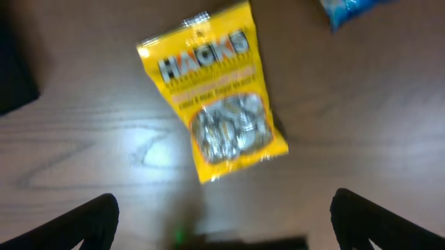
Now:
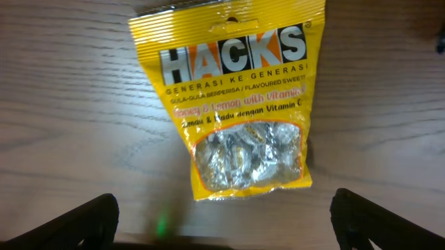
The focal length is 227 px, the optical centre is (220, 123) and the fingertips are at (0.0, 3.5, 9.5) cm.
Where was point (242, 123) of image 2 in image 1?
[220, 99]
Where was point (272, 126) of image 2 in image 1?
[241, 99]
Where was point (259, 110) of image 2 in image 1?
[229, 88]
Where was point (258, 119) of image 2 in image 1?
[230, 94]
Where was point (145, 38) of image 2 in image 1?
[147, 54]
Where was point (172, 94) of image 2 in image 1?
[169, 87]
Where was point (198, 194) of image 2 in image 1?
[203, 175]
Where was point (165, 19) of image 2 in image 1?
[157, 40]
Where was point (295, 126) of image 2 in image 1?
[257, 97]
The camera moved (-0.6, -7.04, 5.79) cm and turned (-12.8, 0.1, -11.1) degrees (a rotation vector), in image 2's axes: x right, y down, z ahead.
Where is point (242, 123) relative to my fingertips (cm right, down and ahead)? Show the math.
In image 1: (220, 99)
Lens distortion: small
Without the rotation = (220, 99) rotated by (12.8, -0.1, 11.1) degrees = (230, 46)
Disparity in y = 46 - 123 = -77 px
Pixels from centre = 46 - 123 = -77 px
Depth = (focal length · move down - pixels from centre · move ahead) / disparity = (227 · (-7.04) - (-77) · 5.79) / (-77) = (-1598.08 - (-445.83)) / (-77) = -1152.25 / (-77) = 15.0 cm
Right of the camera = (x - centre x) · depth / focal length = (242 - 220) · 15.0 / 227 = 1.5 cm
Down from the camera = (y - centre y) · depth / focal length = (123 - 123) · 15.0 / 227 = 0.0 cm
Offset = (right, down, depth) - fingertips = (1.5, 0.0, 15.0) - (0.0, 3.5, 9.5) = (1.5, -3.5, 5.5) cm
Between the fingers? no
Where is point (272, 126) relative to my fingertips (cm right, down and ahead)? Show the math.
In image 1: (241, 99)
Lens distortion: small
Without the rotation = (241, 99) rotated by (12.8, -0.1, 11.1) degrees = (251, 51)
Disparity in y = 51 - 126 = -75 px
Pixels from centre = 51 - 123 = -72 px
Depth = (focal length · move down - pixels from centre · move ahead) / disparity = (227 · (-7.04) - (-72) · 5.79) / (-75) = (-1598.08 - (-416.88)) / (-75) = -1181.2 / (-75) = 15.7 cm
Right of the camera = (x - centre x) · depth / focal length = (272 - 220) · 15.7 / 227 = 3.6 cm
Down from the camera = (y - centre y) · depth / focal length = (126 - 123) · 15.7 / 227 = 0.2 cm
Offset = (right, down, depth) - fingertips = (3.6, 0.2, 15.7) - (0.0, 3.5, 9.5) = (3.6, -3.3, 6.2) cm
Between the fingers? no
